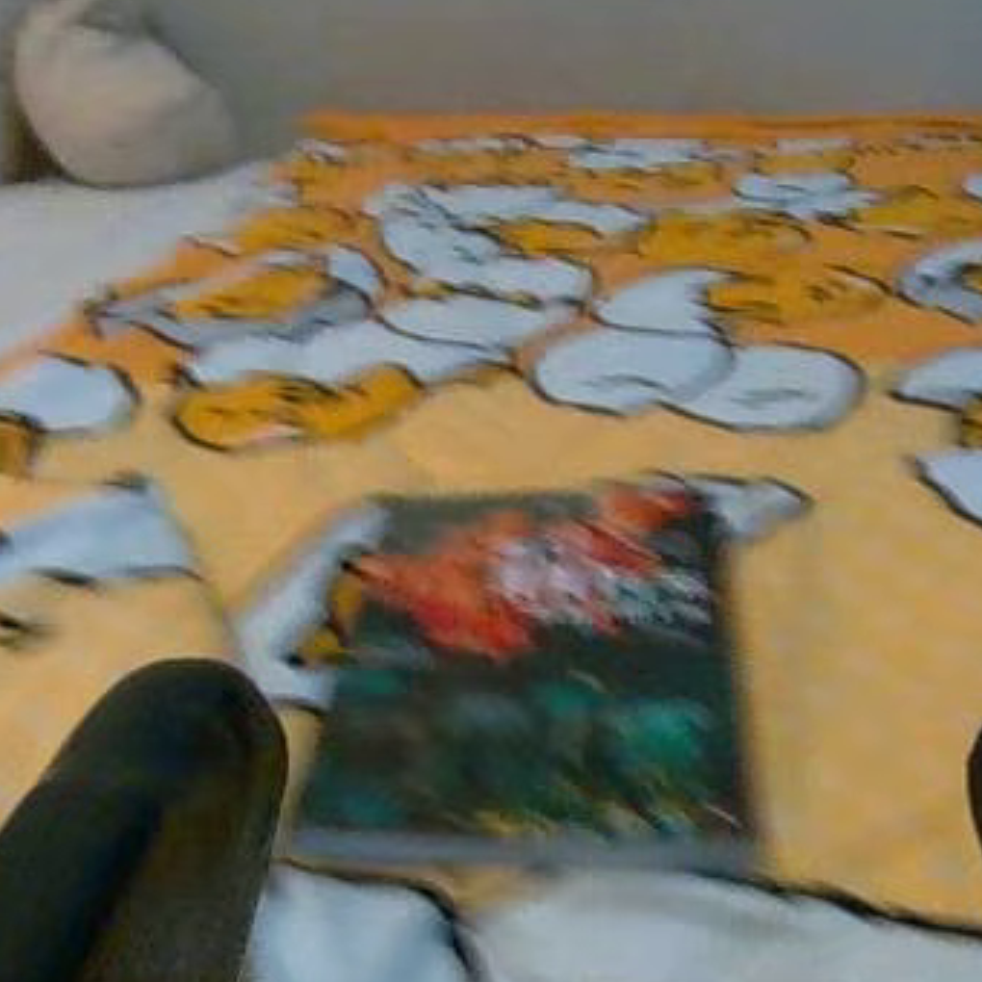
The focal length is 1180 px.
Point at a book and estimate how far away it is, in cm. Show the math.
Position in the image: (535, 697)
Edges: (342, 669), (732, 676)
Apparent span = sqrt((732 - 342)**2 + (676 - 669)**2) = 390 px
Real span ~ 12.9 cm
Distance = focal length * real span / apparent span = 1180 * 12.9 / 390 = 39.0 cm
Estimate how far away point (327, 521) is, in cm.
49.5
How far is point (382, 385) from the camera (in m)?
0.64
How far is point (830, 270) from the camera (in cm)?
79.8
